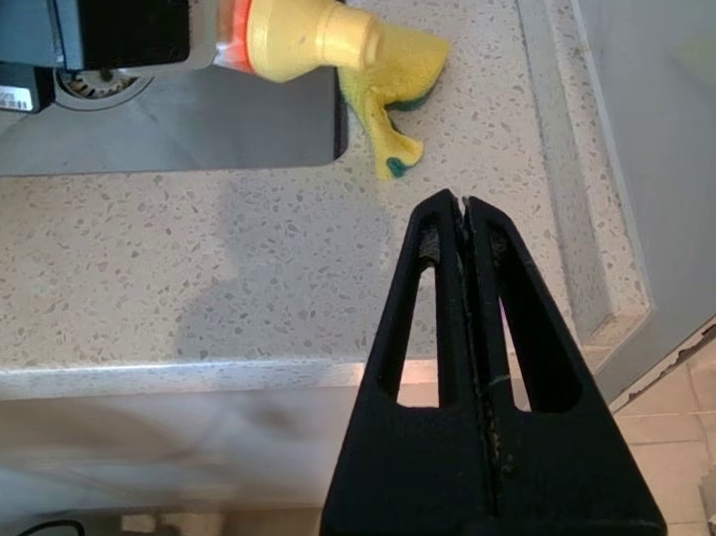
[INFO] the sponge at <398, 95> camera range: 320 mm.
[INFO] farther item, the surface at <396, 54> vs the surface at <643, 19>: The surface at <396, 54>.
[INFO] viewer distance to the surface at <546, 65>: 313 mm.
